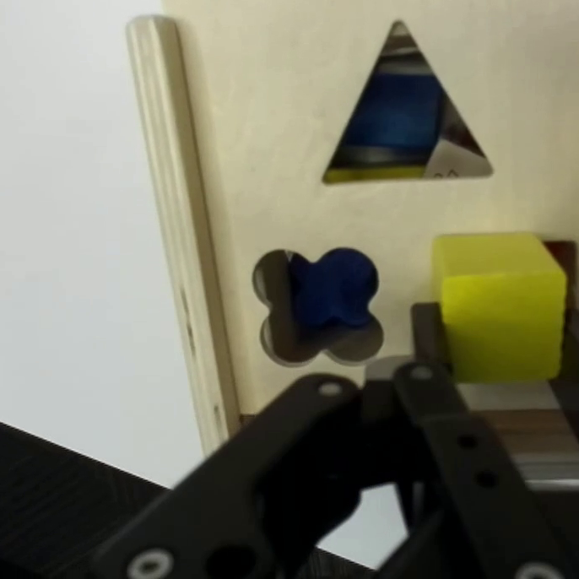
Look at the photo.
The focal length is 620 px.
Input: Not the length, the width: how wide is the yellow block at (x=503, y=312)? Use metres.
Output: 0.032 metres
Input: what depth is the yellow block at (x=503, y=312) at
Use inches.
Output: 6.3 inches
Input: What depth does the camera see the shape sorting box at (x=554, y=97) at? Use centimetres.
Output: 16.5 centimetres
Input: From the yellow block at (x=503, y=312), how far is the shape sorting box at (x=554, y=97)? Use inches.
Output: 2.3 inches
